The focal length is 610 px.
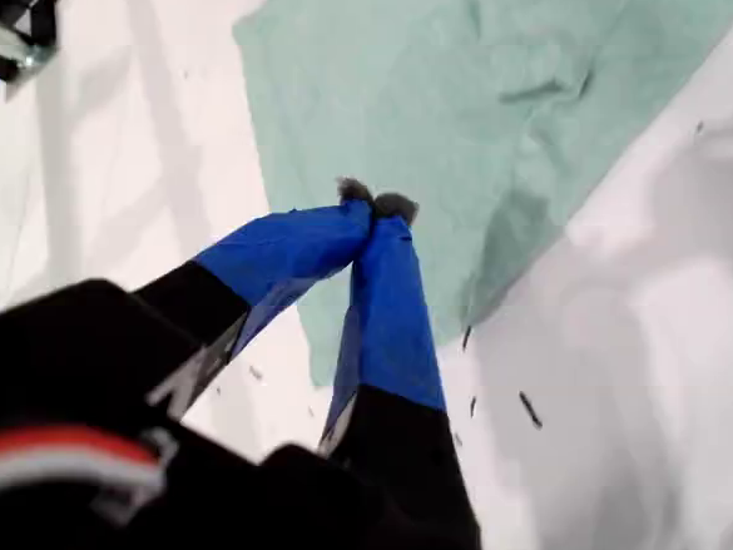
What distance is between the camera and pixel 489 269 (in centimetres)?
30.7

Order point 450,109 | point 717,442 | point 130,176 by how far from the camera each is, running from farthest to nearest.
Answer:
point 130,176
point 450,109
point 717,442

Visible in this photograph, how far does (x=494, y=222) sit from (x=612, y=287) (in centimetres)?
6.7

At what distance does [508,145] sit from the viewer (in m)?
0.32

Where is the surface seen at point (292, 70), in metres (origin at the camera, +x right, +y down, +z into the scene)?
(-0.053, -0.146, 0.437)

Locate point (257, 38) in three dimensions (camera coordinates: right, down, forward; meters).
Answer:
(-0.083, -0.180, 0.466)

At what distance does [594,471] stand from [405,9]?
0.28 m

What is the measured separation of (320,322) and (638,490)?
0.657 feet

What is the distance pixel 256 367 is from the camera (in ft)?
1.37

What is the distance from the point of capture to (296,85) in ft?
1.42

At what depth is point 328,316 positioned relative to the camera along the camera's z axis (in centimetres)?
38.3

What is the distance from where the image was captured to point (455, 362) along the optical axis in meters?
0.32

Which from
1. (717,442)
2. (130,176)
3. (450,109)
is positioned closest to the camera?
(717,442)

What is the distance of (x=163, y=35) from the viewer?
21.42 inches

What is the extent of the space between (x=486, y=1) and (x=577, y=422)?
0.751ft

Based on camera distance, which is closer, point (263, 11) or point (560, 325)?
point (560, 325)

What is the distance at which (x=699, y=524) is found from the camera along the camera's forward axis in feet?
0.79

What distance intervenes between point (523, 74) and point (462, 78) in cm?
3.7

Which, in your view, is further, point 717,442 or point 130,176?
point 130,176

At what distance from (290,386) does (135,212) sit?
237 millimetres

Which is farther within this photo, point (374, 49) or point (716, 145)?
point (374, 49)

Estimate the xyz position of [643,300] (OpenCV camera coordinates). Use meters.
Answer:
(0.117, 0.011, 0.263)

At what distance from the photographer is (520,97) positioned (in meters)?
0.32
